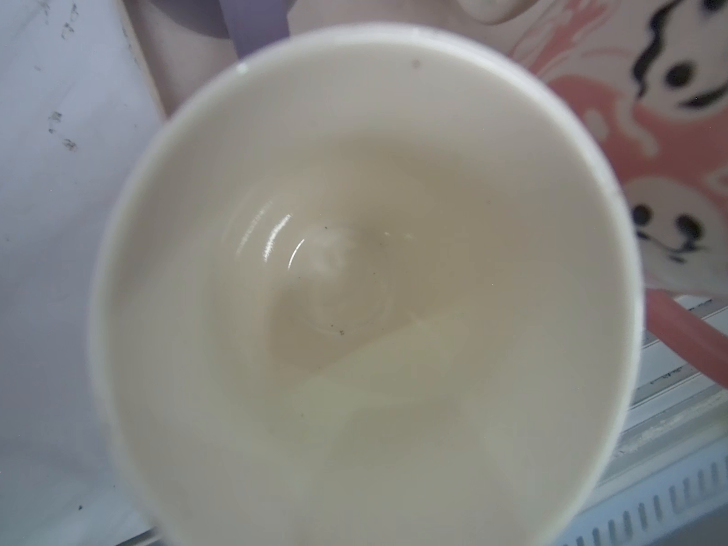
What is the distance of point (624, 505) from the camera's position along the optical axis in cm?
18.5

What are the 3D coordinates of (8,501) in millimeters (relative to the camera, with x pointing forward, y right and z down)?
(132, -151, 91)

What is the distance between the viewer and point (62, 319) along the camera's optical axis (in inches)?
5.12

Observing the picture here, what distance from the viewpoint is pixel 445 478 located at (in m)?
0.064

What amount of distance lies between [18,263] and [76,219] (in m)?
0.028

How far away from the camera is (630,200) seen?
60 millimetres

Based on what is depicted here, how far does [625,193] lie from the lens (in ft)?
0.197

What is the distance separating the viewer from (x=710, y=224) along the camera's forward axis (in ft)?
0.167

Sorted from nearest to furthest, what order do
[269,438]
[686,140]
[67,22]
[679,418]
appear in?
1. [686,140]
2. [269,438]
3. [67,22]
4. [679,418]

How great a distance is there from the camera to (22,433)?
131 mm

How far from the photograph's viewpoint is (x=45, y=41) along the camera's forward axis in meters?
0.122

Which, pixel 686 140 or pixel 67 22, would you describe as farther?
pixel 67 22

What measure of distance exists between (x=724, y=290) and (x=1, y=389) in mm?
237

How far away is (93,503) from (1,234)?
0.114 m

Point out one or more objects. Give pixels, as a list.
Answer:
- cream cup (356,283)

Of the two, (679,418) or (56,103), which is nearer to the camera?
(56,103)

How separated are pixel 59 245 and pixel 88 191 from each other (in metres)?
0.024

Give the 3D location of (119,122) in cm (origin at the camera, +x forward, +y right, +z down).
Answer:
(12.8, -10.3, -6.0)
